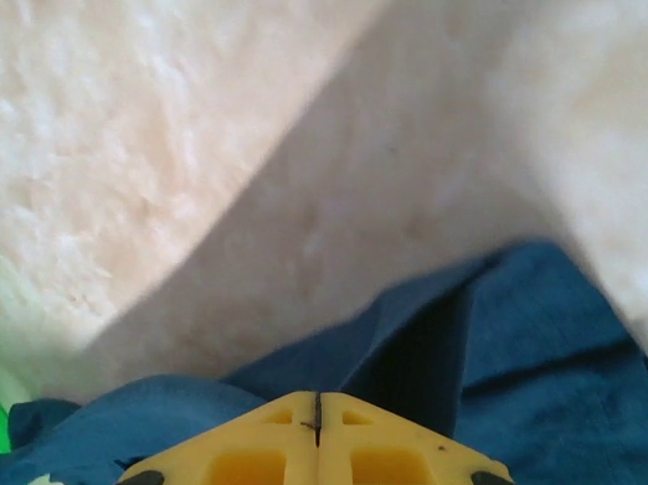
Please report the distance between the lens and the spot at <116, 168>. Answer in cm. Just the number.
28.2
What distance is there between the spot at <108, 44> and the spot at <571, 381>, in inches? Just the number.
10.1
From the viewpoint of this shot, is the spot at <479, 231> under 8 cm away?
No
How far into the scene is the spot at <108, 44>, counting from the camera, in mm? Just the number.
244
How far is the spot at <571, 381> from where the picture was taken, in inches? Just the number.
6.6
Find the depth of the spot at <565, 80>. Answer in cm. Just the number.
14.2
